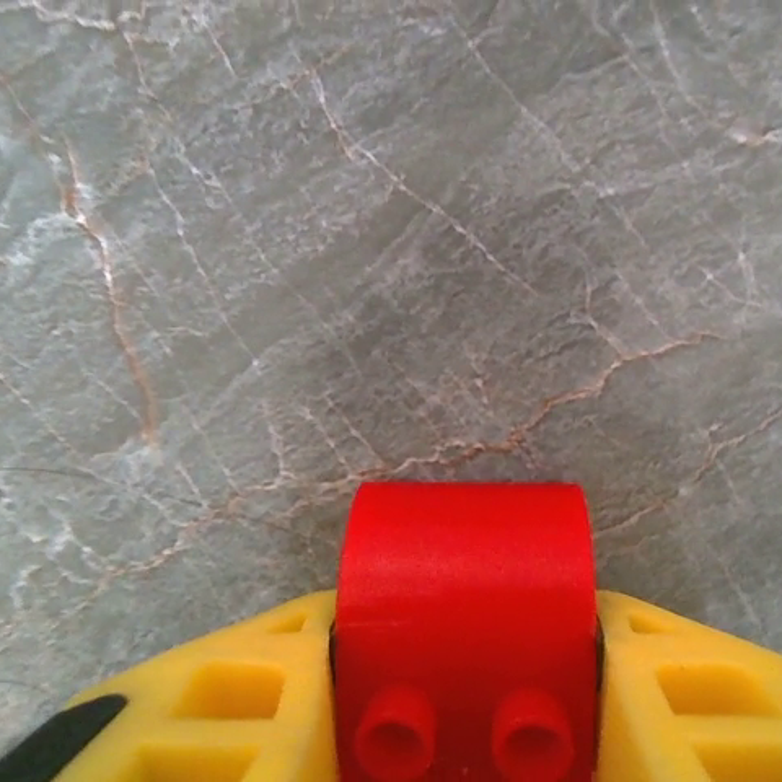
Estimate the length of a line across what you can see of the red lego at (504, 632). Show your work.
Actual size: about 3.1 cm
Endpoints: (333, 632), (598, 632)
Size in pixels = 598 - 333 = 265 px
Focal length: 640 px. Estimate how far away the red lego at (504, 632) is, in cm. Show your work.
Depth = focal length * actual size / size in pixels = 640 * 3.1 / 265 = 7.5 cm
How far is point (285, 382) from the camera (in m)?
0.092
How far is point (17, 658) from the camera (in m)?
0.103
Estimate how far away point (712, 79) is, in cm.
8.1
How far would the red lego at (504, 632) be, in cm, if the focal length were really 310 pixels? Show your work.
Depth = focal length * actual size / size in pixels = 310 * 3.1 / 265 = 3.6 cm
